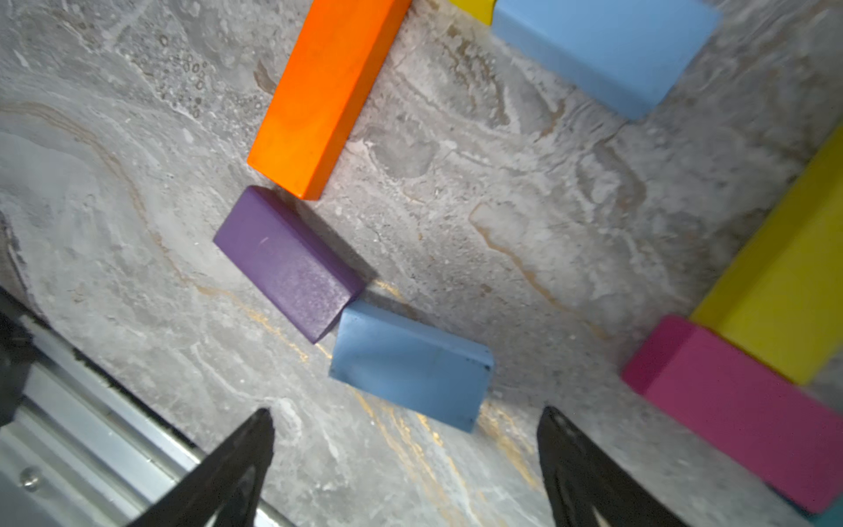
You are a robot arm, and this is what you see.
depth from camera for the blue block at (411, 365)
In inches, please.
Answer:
About 4.5 inches
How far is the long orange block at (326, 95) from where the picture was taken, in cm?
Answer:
About 11.2 centimetres
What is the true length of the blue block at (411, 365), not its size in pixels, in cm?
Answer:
About 6.0 centimetres
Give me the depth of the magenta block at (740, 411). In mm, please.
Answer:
About 94 millimetres
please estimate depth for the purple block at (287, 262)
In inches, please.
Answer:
About 4.7 inches
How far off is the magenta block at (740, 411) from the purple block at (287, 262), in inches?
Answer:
About 6.4 inches
